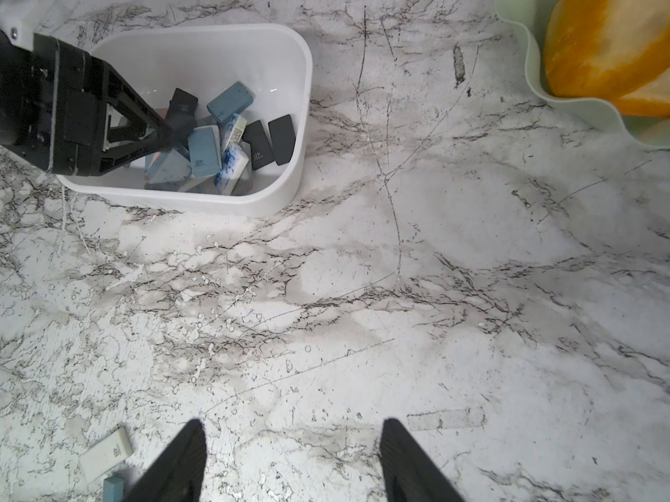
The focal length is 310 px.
Horizontally, the white eraser seen at (112, 450) falls on this side of the gripper in the photo: left
Direction to move the gripper sideways, away from the black eraser seen at (252, 136): right.
Sideways direction for the white storage box seen at (197, 60) to reach alignment with the gripper, in image terms: right.
To place the white eraser seen at (112, 450) at the blue eraser seen at (237, 98), the robot would have to move it horizontally to the right in the image.
best vertical move in the frame to get closer to the white storage box seen at (197, 60): up
The way the black eraser seen at (252, 136) must go, vertically in the frame, to land at the white storage box seen at (197, 60) is up.
